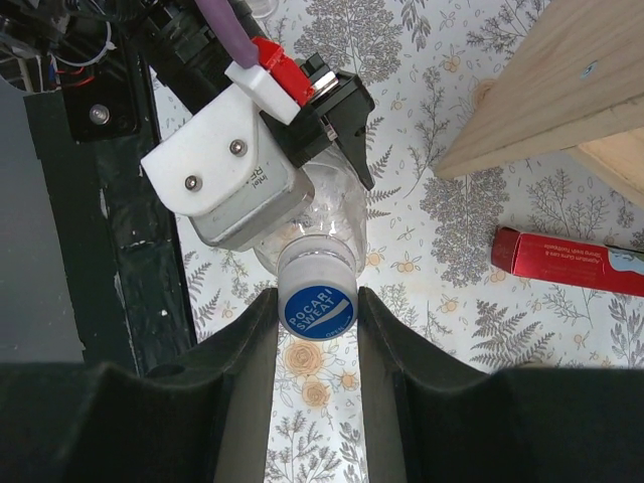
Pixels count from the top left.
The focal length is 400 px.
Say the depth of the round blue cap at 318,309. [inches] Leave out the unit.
5.6

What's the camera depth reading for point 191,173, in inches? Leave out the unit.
5.3

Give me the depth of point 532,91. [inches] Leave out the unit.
10.0

